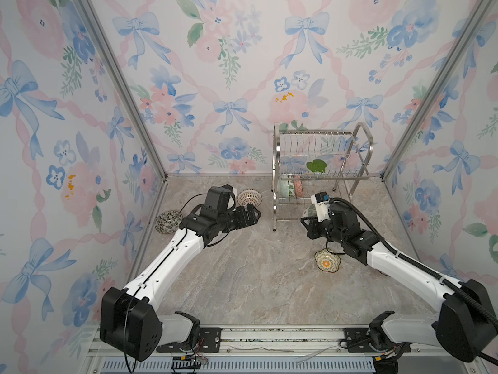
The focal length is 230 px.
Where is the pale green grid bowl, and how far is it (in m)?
(283, 184), 1.018 m
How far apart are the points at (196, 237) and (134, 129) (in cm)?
73.2
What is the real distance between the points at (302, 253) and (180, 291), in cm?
49.0
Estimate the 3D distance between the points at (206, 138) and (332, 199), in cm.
68.9
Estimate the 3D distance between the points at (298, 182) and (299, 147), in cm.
23.1
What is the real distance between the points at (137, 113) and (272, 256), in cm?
81.6
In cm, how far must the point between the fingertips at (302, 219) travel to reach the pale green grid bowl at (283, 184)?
23.2
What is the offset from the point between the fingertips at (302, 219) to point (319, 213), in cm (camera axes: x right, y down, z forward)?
3.8, -2.7, -9.6
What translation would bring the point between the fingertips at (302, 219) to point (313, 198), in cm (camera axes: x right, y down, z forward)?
2.2, -7.5, -8.2
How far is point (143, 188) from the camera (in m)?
1.082
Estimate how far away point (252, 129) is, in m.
1.067
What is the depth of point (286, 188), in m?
1.011
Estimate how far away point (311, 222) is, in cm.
72.8
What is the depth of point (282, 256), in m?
0.947
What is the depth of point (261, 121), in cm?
103.6
